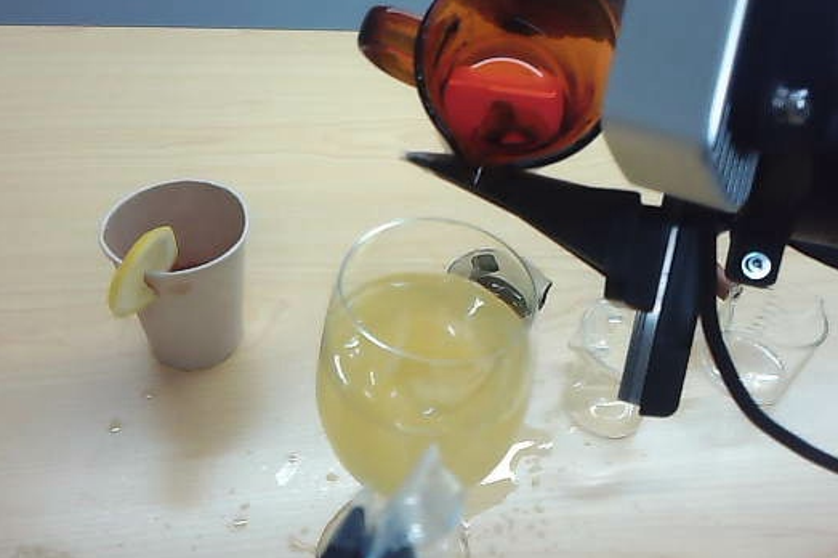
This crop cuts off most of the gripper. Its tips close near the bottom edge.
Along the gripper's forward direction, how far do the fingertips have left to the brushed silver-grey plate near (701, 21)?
59 mm.

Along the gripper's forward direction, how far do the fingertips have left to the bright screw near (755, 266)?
111 mm.

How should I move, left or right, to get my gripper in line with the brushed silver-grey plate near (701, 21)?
That's right.

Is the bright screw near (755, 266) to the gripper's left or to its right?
Right, no doubt.

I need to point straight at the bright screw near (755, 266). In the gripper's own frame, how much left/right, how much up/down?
Move 95 mm to the right and 24 mm down.

